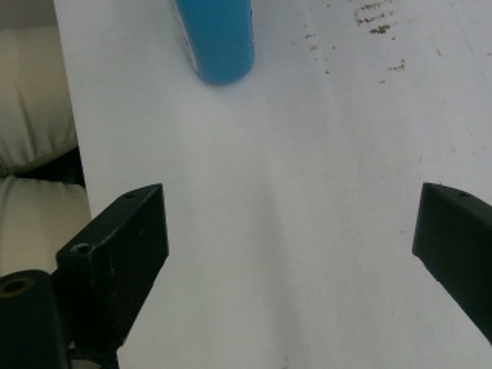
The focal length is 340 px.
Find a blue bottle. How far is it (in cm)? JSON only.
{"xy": [214, 20], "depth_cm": 17.8}
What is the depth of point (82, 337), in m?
0.070
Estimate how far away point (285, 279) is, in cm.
21.8
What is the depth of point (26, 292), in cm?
6.1
